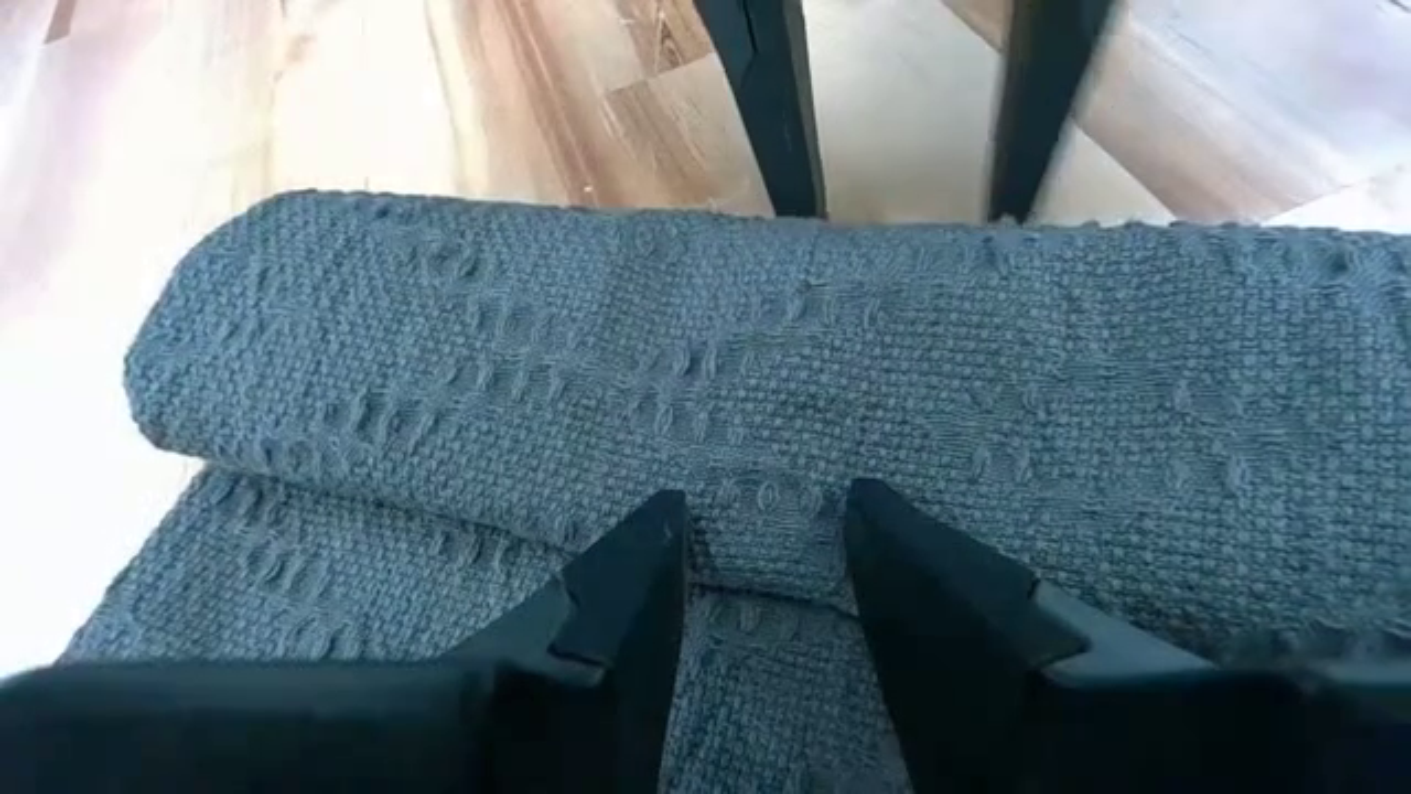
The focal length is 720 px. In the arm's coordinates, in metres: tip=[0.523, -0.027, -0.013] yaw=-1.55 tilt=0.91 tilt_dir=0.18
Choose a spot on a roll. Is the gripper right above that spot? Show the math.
Roll: pixel (759, 497)
Spot straight below the gripper: (777, 528)
Gap right in the picture: about -0.001 m
Gap up in the picture: about 0.001 m
Picture right, in the arm's axes = (cos(yaw), sin(yaw)) = (cos(-1.55), sin(-1.55)) = (0.021, -1.000)
Picture up, in the arm's axes = (-sin(yaw), cos(yaw)) = (1.000, 0.021)
Move = gap right * picture right + gap up * picture up = -0.001 * (0.021, -1.000) + 0.001 * (1.000, 0.021) = (0.001, 0.001) m
Target = tip + move = (0.523, -0.027) + (0.001, 0.001) = (0.524, -0.026) m
Distance to move = sqrt(0.001^2 + 0.001^2) = 0.001 m
Lined up (within 0.02 m)? 0.001 < 0.02, so yes
